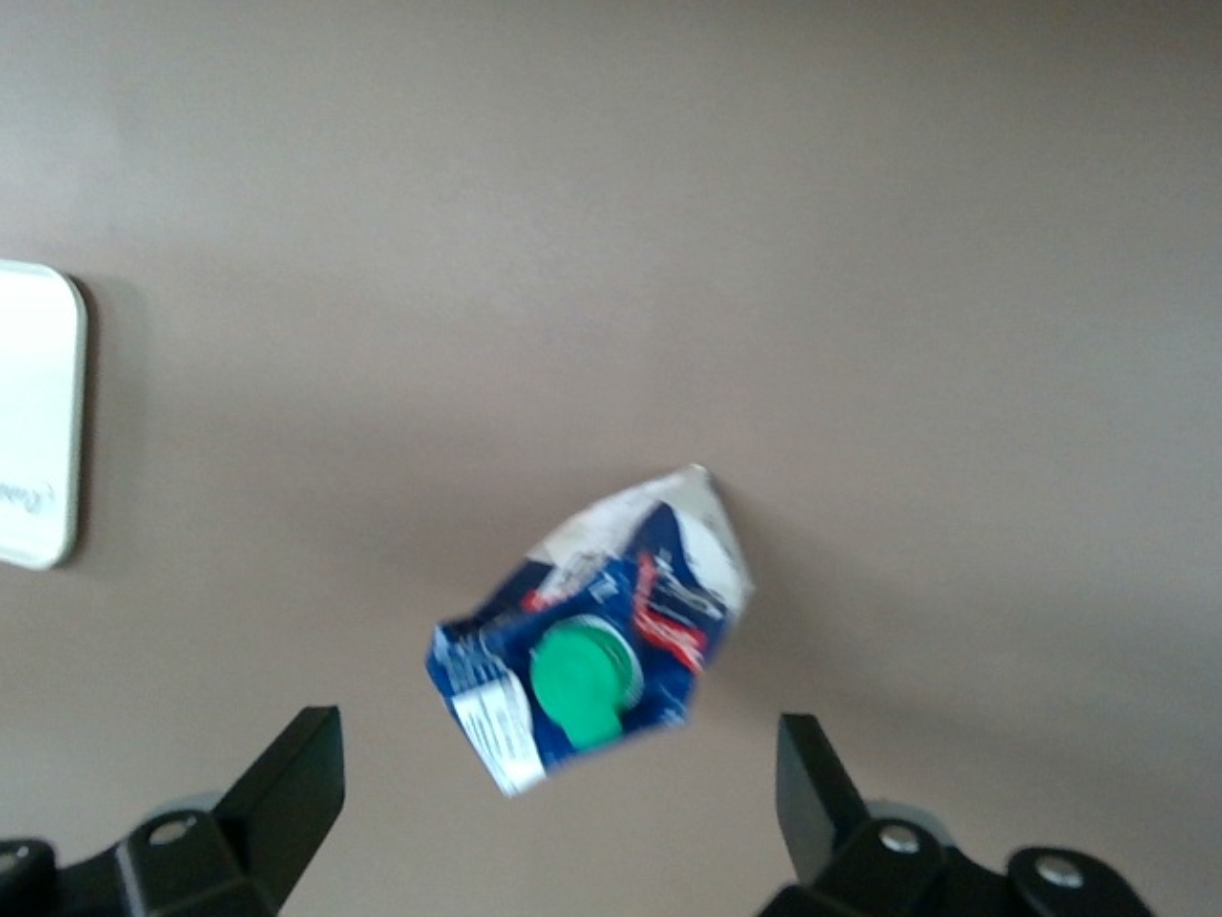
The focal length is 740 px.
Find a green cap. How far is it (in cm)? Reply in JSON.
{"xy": [583, 667], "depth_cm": 22.5}
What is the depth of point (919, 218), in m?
0.367
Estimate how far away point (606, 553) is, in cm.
25.7
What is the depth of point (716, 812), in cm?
42.1
